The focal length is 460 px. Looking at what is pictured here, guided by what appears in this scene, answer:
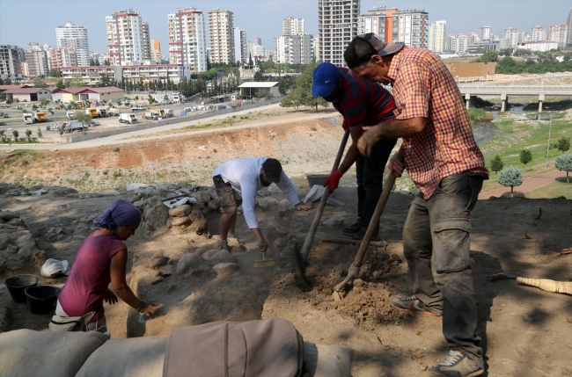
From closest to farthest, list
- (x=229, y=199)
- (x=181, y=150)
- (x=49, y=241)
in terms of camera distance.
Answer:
(x=229, y=199) < (x=49, y=241) < (x=181, y=150)

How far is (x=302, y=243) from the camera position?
4.11 meters

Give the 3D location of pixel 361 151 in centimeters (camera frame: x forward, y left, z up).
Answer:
(258, -42, 21)

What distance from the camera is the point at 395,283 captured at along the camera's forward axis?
3408mm

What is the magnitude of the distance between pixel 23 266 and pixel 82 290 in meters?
2.65

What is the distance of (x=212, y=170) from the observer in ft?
90.3

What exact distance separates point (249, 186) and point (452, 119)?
99.9 inches

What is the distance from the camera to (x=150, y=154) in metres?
27.9

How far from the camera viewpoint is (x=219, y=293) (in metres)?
3.94

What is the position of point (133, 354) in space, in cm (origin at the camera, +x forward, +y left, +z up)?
(215, 71, -77)

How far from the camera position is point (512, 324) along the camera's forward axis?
272 cm

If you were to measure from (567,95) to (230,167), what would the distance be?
47.9 metres

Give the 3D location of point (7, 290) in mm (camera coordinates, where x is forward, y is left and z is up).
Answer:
(4762, 2857, -1047)

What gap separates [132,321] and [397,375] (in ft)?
8.12

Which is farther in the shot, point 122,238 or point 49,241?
point 49,241

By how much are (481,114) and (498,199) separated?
41984mm

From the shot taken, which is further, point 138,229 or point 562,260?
point 138,229

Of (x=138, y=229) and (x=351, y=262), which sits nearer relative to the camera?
(x=351, y=262)

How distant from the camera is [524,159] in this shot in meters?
20.6

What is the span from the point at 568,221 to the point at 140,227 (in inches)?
210

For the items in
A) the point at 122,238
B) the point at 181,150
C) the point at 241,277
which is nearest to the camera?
the point at 122,238

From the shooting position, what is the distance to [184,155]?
28.3 m

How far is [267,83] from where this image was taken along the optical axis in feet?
204
